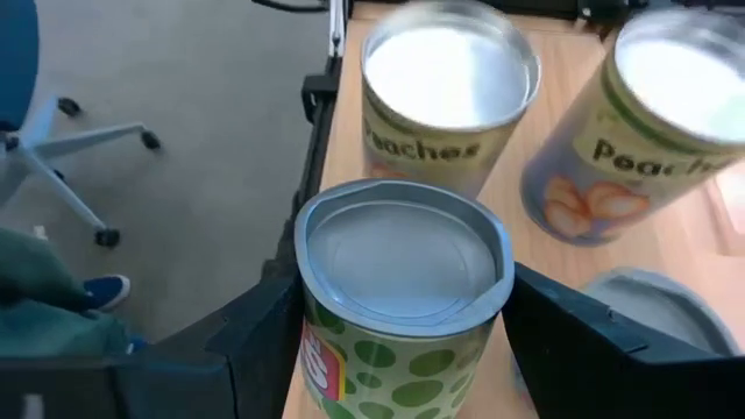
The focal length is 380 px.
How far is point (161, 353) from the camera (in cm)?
6.0
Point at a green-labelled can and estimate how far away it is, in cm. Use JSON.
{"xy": [401, 251], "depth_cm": 10.9}
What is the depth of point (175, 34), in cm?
167.6
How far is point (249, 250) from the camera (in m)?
1.232
